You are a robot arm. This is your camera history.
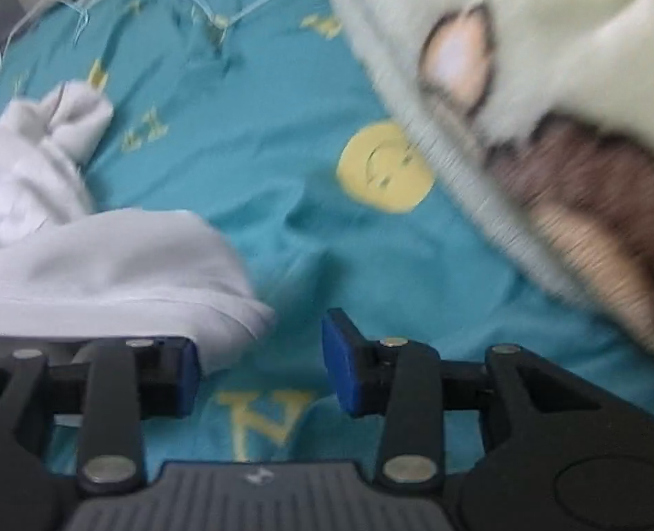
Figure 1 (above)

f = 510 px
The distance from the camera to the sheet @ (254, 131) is 0.369 meters.
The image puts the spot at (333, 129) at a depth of 0.356 meters.
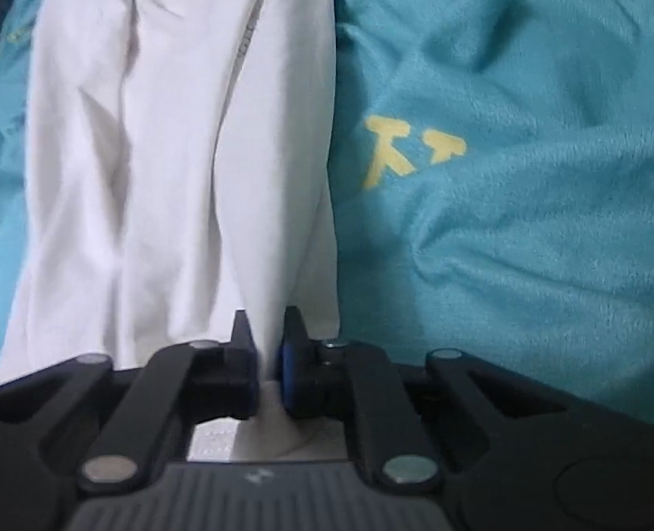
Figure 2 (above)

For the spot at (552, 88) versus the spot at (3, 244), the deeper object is the spot at (3, 244).
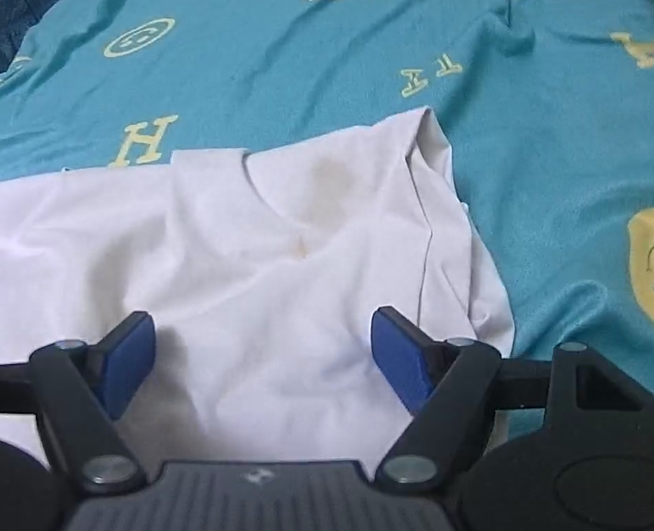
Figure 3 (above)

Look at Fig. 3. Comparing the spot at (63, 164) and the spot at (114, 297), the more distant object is the spot at (63, 164).
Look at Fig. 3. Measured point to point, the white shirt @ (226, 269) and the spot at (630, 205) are 0.215 meters apart.
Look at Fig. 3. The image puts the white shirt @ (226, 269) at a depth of 0.187 meters.
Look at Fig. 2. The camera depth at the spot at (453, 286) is 0.177 meters.
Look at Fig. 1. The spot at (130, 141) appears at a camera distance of 0.403 meters.
